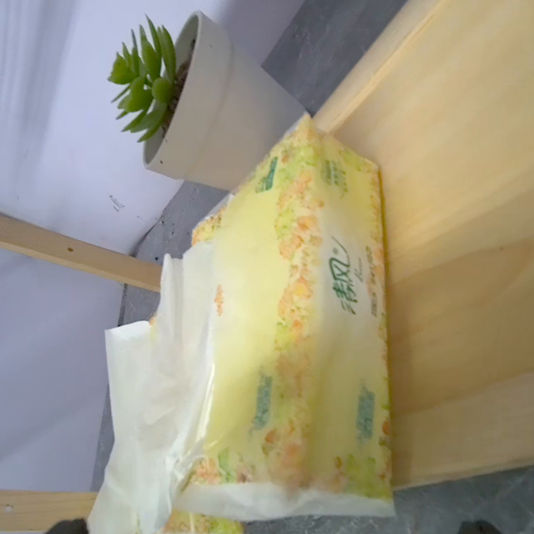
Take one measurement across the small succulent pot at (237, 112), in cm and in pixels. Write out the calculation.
Real span ≈ 8.7 cm
Opposite edges: (153, 169), (251, 60)
Span in the image = √((251 − 153)² + (169 − 60)²) = 147 px
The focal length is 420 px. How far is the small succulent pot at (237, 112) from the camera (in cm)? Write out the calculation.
Distance = focal length × real span / span in the image = 420 × 8.7 / 147 = 24.9 cm
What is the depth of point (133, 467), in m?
0.201
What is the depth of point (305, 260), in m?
0.134
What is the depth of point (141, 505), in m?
0.185
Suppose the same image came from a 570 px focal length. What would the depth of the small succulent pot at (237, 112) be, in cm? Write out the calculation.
Distance = focal length × real span / span in the image = 570 × 8.7 / 147 = 33.7 cm
